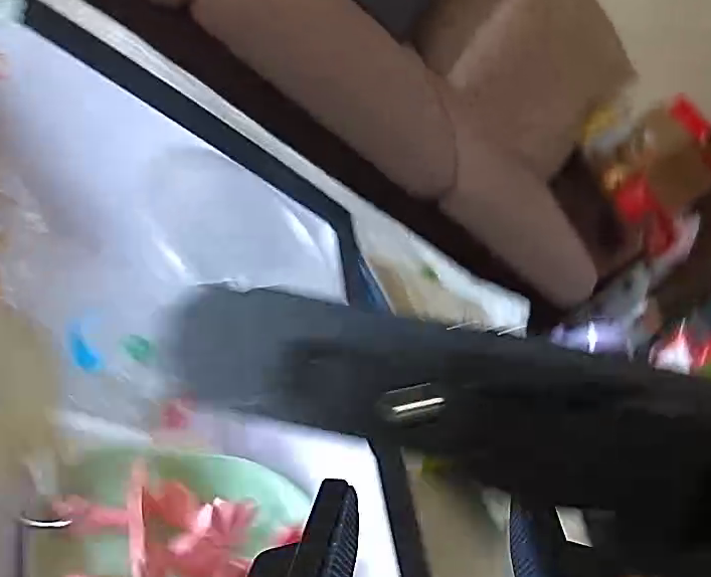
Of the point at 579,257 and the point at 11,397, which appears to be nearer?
the point at 11,397

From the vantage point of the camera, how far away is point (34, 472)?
243mm

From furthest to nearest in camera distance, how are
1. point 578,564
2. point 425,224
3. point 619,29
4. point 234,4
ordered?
1. point 619,29
2. point 425,224
3. point 234,4
4. point 578,564

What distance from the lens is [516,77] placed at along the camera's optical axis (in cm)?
163.9

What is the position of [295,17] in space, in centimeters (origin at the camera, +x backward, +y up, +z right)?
(-99.8, 46.6, -11.3)

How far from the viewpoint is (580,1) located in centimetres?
159.1

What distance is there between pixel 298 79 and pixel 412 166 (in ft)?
0.985

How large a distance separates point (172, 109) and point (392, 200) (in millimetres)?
963

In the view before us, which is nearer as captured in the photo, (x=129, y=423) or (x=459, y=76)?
(x=129, y=423)

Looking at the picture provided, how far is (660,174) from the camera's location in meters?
2.188

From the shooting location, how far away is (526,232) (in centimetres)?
145.3

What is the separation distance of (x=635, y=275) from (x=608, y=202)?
605 mm

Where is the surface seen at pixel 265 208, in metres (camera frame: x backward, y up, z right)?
(-0.324, 0.042, -0.048)

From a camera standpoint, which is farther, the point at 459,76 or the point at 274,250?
the point at 459,76

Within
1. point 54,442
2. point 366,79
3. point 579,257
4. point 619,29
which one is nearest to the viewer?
point 54,442

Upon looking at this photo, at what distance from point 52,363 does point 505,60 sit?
5.180 feet

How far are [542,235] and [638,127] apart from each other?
1.094 m

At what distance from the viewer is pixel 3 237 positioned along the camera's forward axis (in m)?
0.302

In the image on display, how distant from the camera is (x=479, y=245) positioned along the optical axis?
1.404 metres

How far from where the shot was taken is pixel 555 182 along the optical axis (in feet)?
6.219

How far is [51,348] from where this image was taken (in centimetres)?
29.0

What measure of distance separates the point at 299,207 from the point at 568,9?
158.7cm

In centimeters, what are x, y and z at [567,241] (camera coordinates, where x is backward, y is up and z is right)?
(-157.6, 13.0, 55.8)
